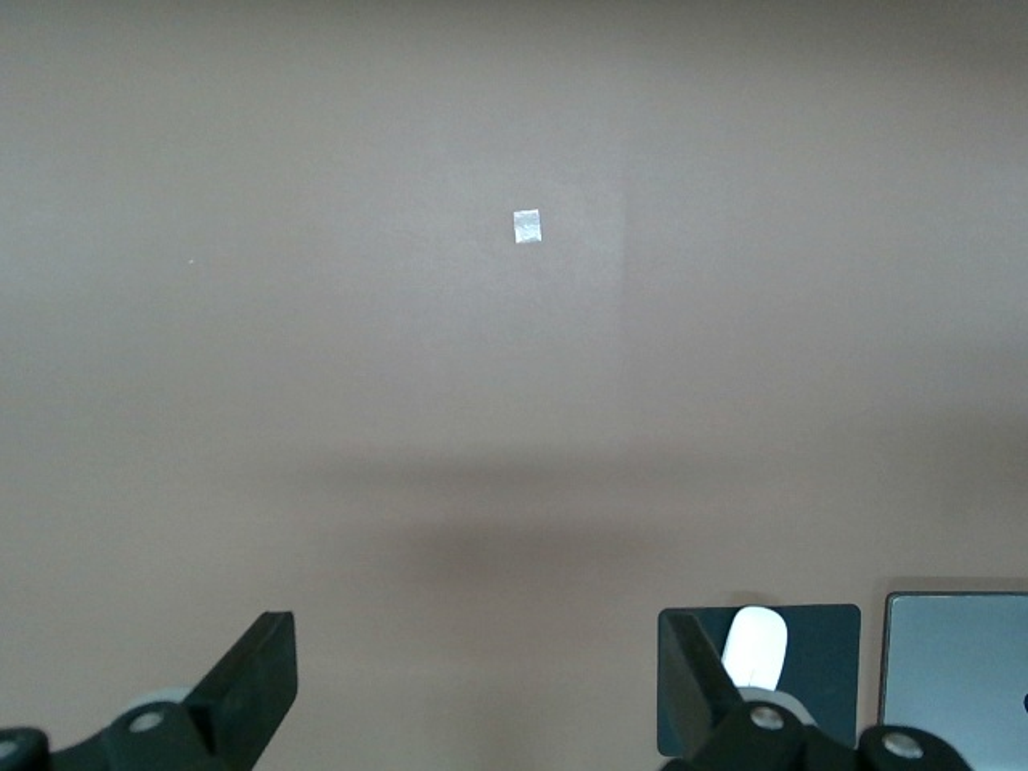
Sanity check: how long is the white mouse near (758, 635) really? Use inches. 3.2
